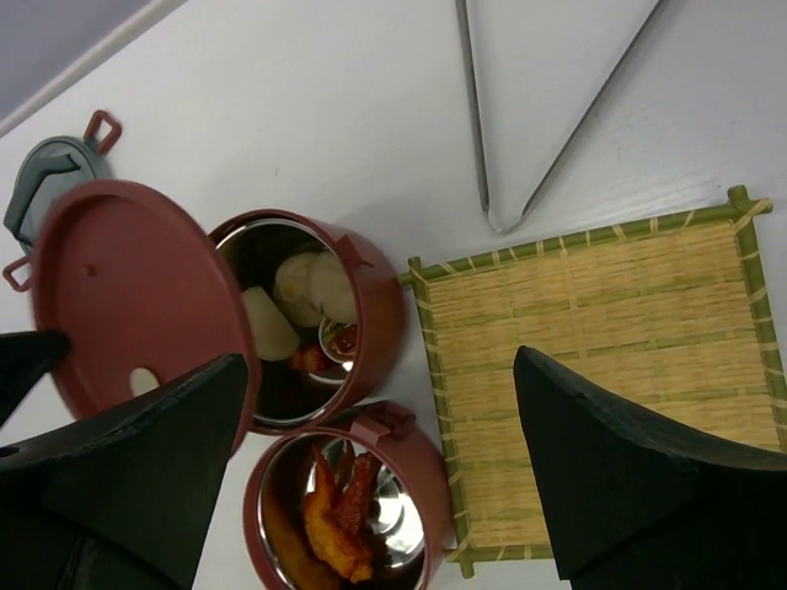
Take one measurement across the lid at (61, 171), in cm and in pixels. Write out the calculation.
Real size ≈ 14.9 cm
Opposite edges: (6, 225), (114, 120)
Size in the image = √((114 − 6)² + (225 − 120)²) = 151 px
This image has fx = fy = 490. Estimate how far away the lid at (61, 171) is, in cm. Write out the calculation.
Distance = focal length × real size ÷ size in the image = 490 × 14.9 ÷ 151 = 48.4 cm
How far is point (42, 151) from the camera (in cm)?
50.3
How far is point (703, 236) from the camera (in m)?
0.284
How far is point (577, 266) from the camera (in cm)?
31.8
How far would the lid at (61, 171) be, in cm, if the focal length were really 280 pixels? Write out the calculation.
Distance = focal length × real size ÷ size in the image = 280 × 14.9 ÷ 151 = 27.6 cm
